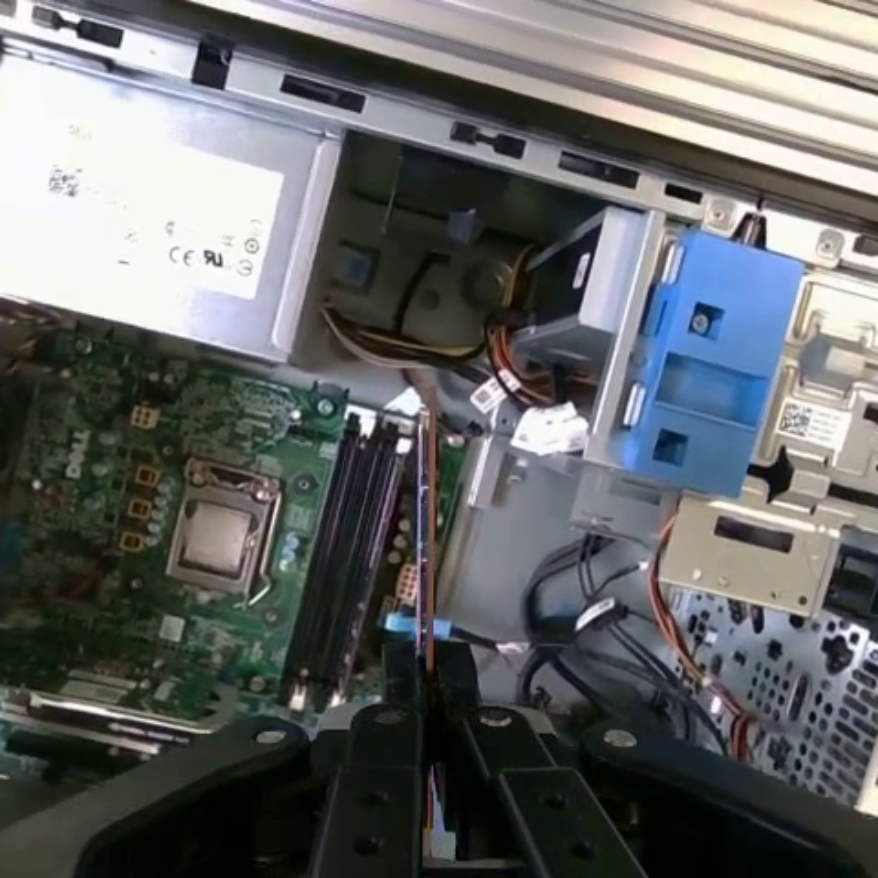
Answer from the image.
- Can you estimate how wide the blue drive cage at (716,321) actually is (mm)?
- 45 millimetres
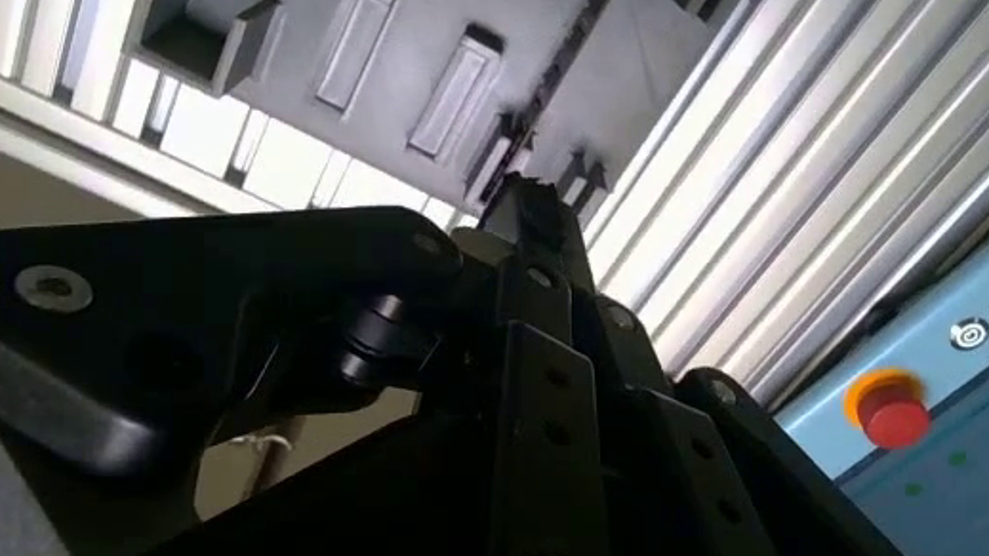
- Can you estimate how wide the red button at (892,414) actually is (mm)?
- 28 millimetres
